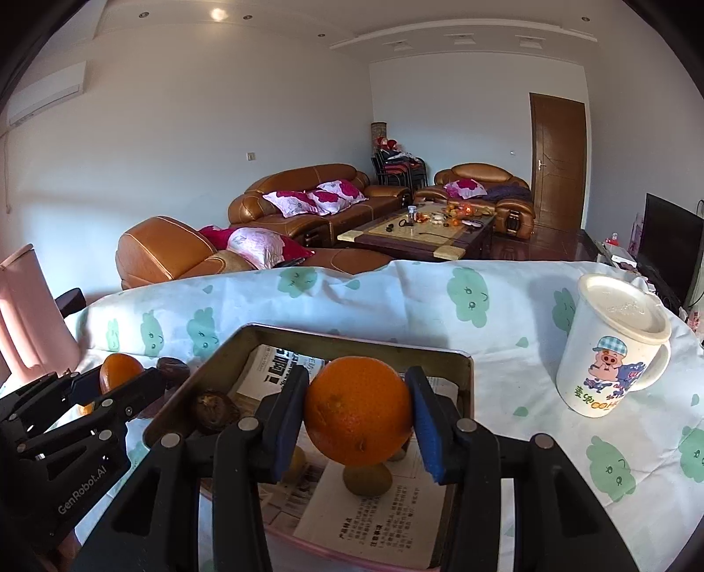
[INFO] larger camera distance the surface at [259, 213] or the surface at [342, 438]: surface at [259, 213]
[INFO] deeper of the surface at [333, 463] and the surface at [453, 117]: surface at [453, 117]
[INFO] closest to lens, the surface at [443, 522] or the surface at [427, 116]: surface at [443, 522]
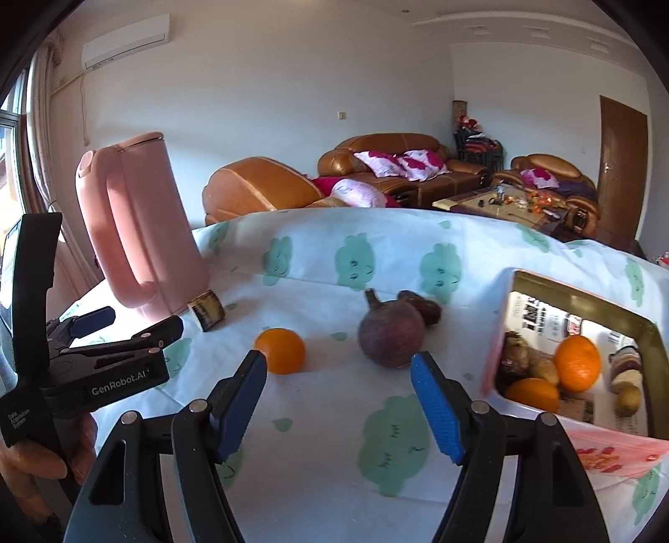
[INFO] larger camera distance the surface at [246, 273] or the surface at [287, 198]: surface at [287, 198]
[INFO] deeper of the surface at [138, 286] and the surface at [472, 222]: surface at [472, 222]
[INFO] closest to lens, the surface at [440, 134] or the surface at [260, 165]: surface at [260, 165]
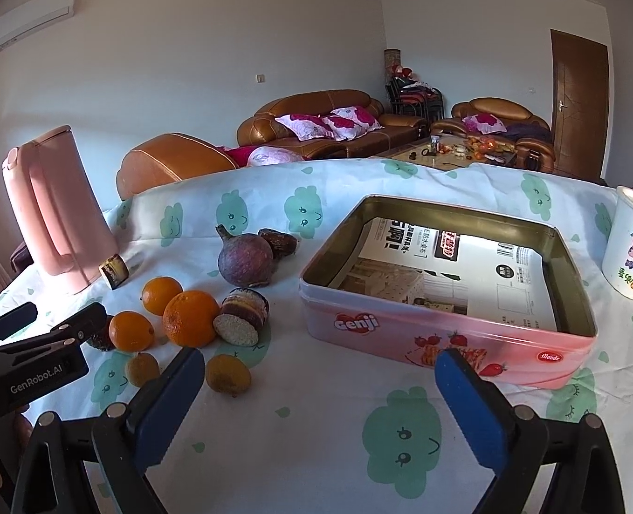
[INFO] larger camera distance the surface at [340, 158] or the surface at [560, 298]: surface at [340, 158]
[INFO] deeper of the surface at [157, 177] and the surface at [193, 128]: surface at [193, 128]
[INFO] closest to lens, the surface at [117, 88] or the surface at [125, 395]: surface at [125, 395]
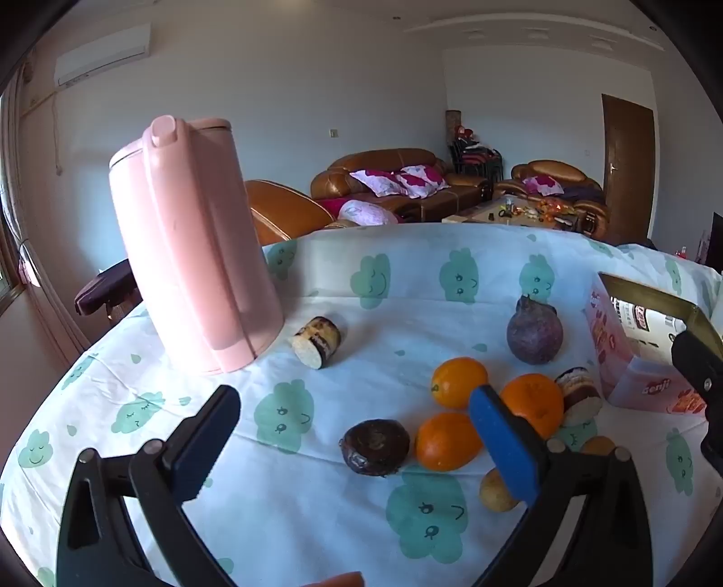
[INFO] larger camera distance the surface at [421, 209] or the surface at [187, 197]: surface at [421, 209]
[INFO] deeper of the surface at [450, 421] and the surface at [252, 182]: surface at [252, 182]
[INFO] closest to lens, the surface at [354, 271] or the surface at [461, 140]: surface at [354, 271]
